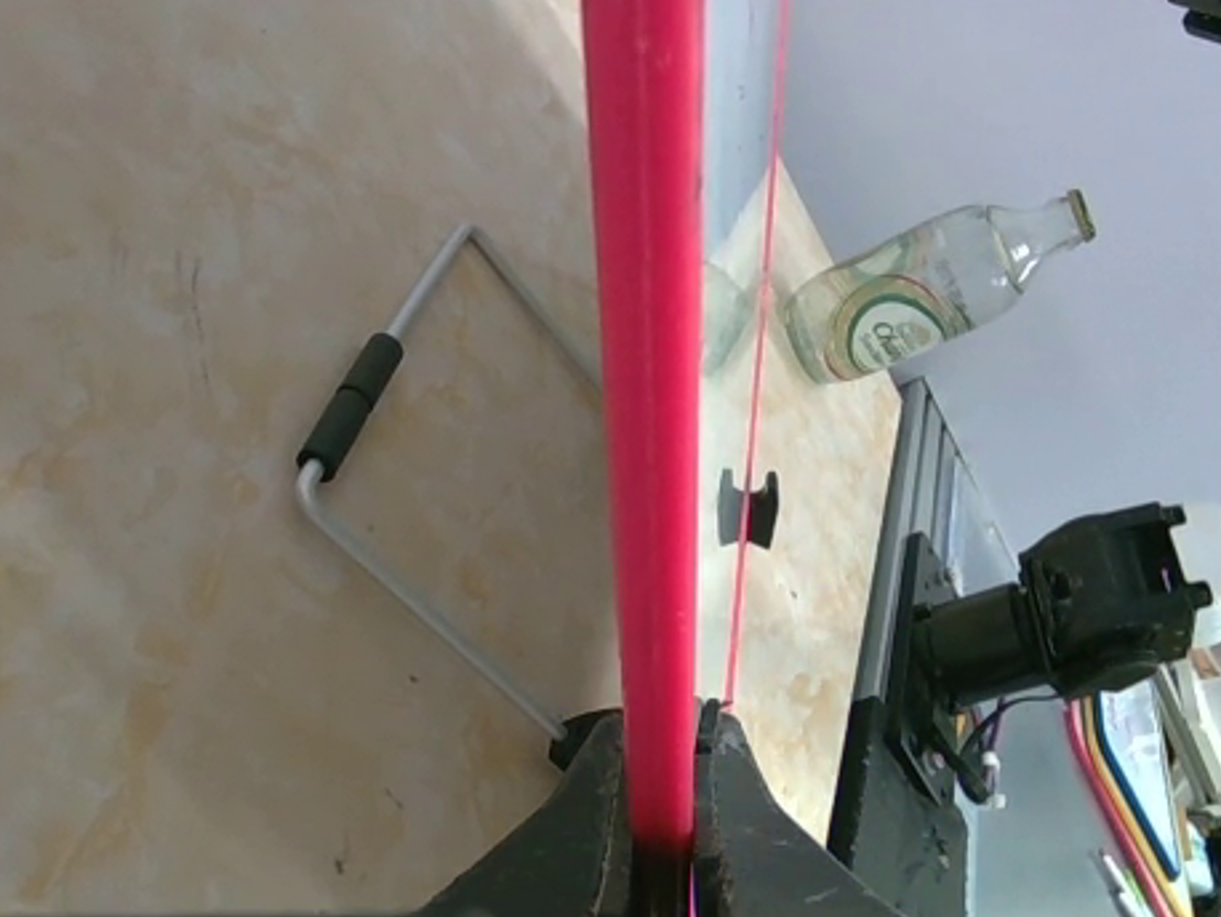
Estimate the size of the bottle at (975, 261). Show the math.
Actual span ≈ 16.8 cm
Edge pixels: (796, 349), (1086, 208)
Apparent span = √((1086 − 796)² + (349 − 208)²) = 322 px
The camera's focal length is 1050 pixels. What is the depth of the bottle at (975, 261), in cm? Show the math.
Depth = focal length × actual span / apparent span = 1050 × 16.8 / 322 = 54.8 cm
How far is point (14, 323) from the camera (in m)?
0.20
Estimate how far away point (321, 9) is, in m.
0.32
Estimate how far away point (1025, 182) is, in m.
0.73
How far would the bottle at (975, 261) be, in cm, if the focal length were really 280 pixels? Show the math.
Depth = focal length × actual span / apparent span = 280 × 16.8 / 322 = 14.6 cm
